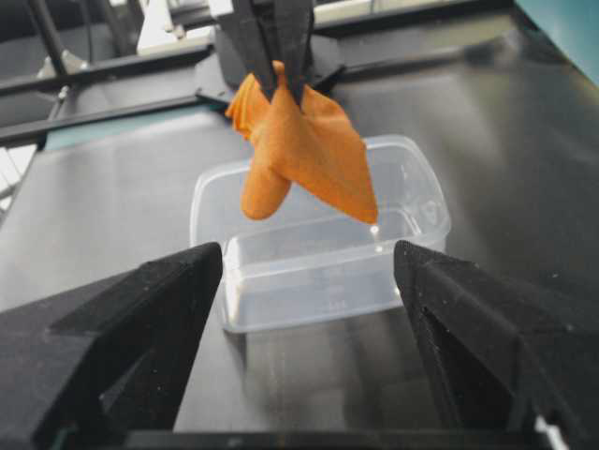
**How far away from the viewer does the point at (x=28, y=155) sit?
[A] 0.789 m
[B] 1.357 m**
A

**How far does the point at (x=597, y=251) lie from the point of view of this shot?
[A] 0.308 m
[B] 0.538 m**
B

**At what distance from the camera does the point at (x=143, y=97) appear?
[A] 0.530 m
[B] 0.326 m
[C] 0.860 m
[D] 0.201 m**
C

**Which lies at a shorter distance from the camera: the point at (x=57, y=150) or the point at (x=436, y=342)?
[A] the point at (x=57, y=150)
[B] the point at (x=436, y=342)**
B

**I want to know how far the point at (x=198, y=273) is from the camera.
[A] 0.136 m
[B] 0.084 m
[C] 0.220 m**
A

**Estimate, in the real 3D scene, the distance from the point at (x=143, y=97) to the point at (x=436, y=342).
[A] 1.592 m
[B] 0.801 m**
B

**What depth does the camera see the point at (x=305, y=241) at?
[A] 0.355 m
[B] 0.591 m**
B

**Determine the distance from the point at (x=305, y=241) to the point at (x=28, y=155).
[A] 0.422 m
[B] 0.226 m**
A

